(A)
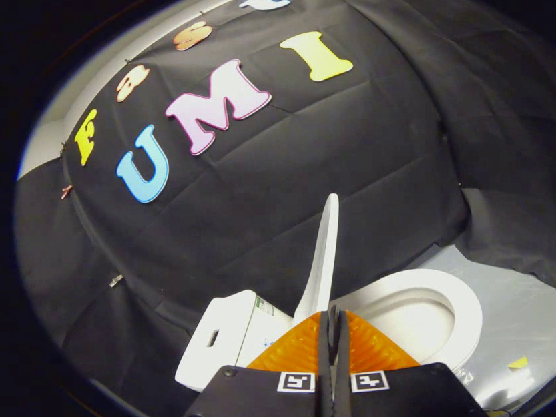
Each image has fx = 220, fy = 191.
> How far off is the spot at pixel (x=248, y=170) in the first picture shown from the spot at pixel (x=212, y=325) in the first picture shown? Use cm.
approximately 58 centimetres
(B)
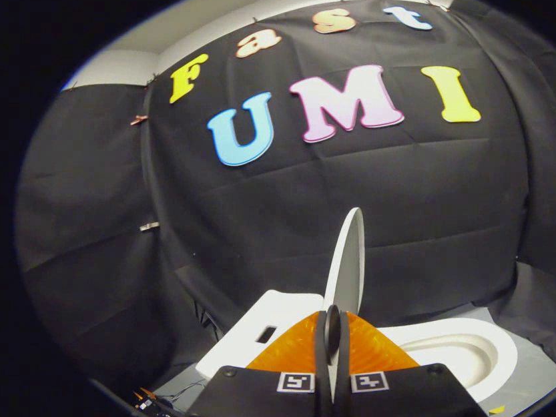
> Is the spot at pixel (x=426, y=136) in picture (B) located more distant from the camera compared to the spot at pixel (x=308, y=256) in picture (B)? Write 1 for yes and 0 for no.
0
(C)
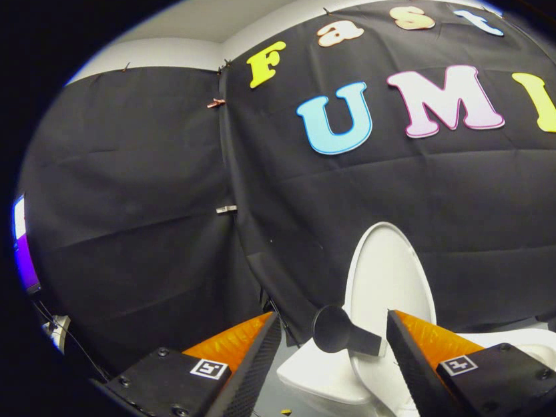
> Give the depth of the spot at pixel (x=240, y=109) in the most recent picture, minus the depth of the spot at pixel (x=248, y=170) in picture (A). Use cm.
37 centimetres
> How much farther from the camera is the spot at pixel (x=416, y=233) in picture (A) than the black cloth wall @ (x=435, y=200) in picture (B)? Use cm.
17 centimetres
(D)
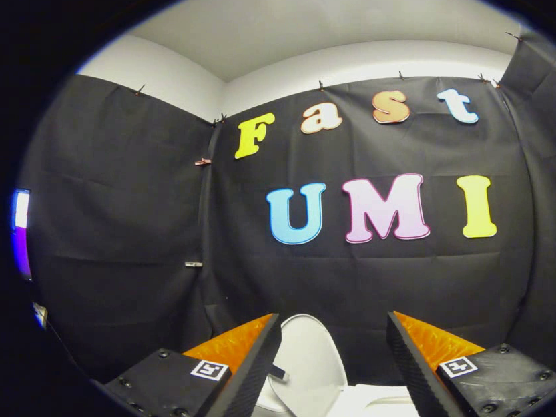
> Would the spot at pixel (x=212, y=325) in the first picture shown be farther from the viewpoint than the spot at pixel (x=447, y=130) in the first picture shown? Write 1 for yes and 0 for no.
0
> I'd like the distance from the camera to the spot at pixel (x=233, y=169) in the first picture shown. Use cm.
approximately 79 centimetres
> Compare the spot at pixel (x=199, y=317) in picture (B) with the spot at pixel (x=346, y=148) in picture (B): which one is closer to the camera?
the spot at pixel (x=346, y=148) in picture (B)
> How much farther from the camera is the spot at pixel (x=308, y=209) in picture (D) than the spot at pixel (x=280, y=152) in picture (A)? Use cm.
30 centimetres
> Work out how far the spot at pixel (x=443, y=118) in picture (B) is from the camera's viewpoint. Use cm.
approximately 56 centimetres
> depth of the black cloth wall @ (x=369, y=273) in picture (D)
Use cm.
approximately 82 centimetres
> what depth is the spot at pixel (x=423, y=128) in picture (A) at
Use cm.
approximately 65 centimetres
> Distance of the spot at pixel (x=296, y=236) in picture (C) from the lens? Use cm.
approximately 104 centimetres
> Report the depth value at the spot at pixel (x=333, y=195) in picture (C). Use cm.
approximately 86 centimetres
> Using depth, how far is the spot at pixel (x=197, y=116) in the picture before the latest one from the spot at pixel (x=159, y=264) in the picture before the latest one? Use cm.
approximately 94 centimetres
